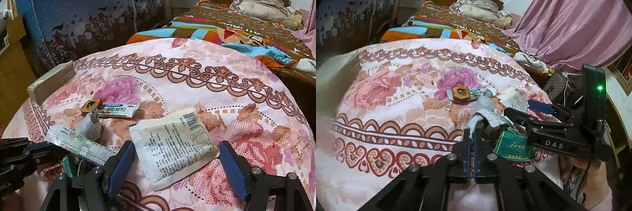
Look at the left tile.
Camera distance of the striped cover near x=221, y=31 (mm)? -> 532 mm
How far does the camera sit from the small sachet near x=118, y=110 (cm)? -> 13.8 cm
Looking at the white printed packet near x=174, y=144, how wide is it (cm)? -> 6.3 cm
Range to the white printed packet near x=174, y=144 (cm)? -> 11.0 cm
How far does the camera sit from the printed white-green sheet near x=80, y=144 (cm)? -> 9.1 cm
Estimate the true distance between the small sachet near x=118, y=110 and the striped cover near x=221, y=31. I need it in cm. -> 59.1 cm
